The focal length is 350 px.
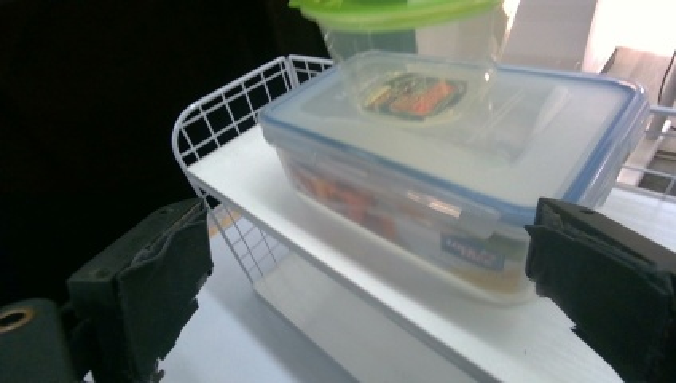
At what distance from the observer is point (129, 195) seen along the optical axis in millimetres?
1160

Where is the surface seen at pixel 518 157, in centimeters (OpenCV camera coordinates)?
(8.0, -1.5, 15.2)

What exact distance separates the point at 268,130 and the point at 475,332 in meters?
0.163

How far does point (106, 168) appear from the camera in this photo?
1086 millimetres

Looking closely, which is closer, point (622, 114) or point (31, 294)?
point (622, 114)

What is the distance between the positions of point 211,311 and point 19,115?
884 millimetres

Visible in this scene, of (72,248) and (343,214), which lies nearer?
(343,214)

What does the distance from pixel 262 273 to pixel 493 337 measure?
364 millimetres

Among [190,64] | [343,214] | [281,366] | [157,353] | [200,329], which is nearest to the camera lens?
[157,353]

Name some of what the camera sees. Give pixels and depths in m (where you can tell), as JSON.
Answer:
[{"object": "blue label", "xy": [475, 254], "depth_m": 0.158}, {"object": "clear box", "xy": [445, 171]}]

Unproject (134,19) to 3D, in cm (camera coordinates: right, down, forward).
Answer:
(-58.3, -49.2, 98.9)

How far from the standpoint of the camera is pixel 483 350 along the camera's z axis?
0.509 ft

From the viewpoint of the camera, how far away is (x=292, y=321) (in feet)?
1.304

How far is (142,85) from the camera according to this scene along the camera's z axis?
3.512 feet

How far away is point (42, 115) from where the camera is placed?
935 millimetres

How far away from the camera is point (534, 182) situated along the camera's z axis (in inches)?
5.50

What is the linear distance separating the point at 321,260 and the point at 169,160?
116.0 centimetres

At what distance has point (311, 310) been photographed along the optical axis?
1.322 ft
